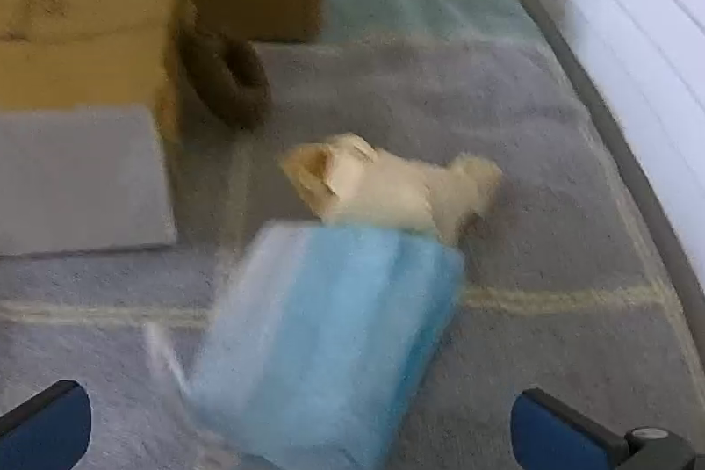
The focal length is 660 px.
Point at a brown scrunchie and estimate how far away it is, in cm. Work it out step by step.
Position in the image: (226, 71)
Edge pixels: (205, 31), (253, 127)
Span in the image = sqrt((253 - 205)^2 + (127 - 31)^2) = 107 px
True span: about 4.2 cm
Distance from the camera = focal length * true span / span in the image = 660 * 4.2 / 107 = 25.9 cm
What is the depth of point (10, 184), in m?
0.19
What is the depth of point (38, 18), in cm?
21.2
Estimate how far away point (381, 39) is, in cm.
30.4
